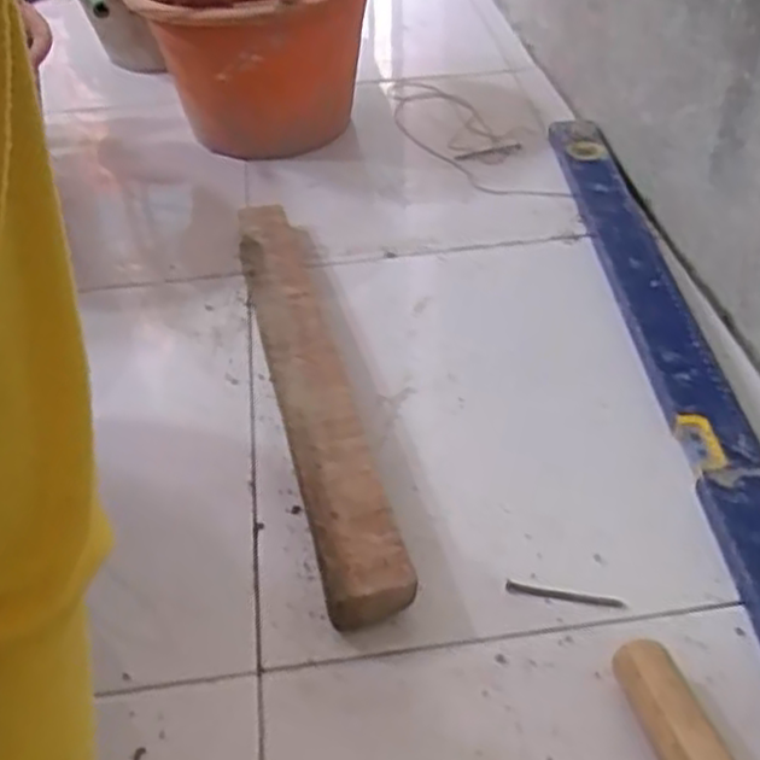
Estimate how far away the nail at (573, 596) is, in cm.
54.5
